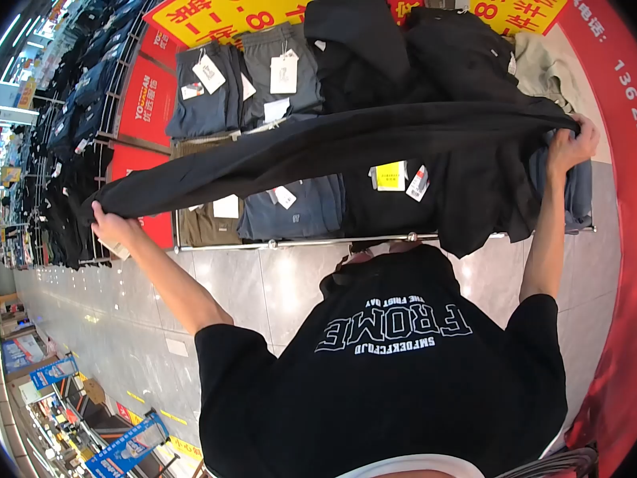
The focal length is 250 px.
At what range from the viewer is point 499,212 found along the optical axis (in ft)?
1.515

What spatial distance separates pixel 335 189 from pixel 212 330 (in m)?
0.451

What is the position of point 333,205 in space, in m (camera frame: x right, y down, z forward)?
(0.040, -0.087, 0.637)

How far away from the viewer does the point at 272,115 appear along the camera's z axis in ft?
2.010

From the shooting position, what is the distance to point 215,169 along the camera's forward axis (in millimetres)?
335

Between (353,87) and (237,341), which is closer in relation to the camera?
(237,341)

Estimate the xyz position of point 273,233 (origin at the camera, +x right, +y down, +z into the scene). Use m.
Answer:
(-0.122, -0.014, 0.665)

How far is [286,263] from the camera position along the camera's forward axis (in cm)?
149.9

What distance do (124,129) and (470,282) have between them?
233.6cm

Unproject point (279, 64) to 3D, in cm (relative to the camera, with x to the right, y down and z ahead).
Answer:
(-11.7, -52.2, 58.9)

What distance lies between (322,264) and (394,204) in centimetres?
89.0

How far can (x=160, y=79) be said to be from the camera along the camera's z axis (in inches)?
48.90

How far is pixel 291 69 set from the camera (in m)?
0.599

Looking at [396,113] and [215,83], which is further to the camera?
[215,83]

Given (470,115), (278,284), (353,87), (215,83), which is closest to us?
(470,115)

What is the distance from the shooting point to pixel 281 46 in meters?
0.559

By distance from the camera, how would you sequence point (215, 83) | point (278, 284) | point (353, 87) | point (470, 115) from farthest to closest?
point (278, 284), point (215, 83), point (353, 87), point (470, 115)

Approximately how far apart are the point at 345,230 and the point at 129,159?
4.631 ft

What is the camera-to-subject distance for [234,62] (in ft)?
1.908

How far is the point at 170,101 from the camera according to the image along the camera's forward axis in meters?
1.377

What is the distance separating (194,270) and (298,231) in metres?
1.370

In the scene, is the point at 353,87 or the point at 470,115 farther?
the point at 353,87

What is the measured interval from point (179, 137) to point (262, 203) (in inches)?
15.34
